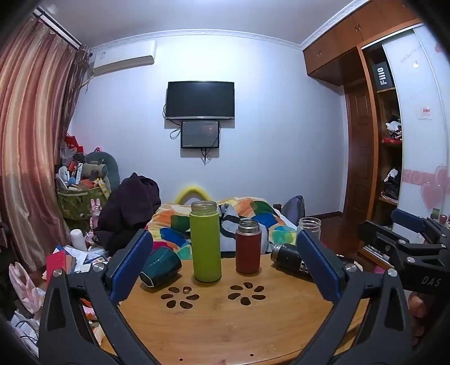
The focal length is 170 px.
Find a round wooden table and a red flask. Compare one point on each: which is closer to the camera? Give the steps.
Round wooden table: at (225, 323), depth ≈ 21.8 cm
Red flask: at (248, 247), depth ≈ 37.2 cm
Compare the depths: 21.8 < 37.2
Answer: round wooden table
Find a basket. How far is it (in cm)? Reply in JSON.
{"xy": [81, 196], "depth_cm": 123.9}
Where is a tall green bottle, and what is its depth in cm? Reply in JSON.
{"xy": [205, 241], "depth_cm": 33.8}
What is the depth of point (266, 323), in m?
0.211
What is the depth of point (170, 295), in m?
0.283
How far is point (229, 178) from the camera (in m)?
1.939
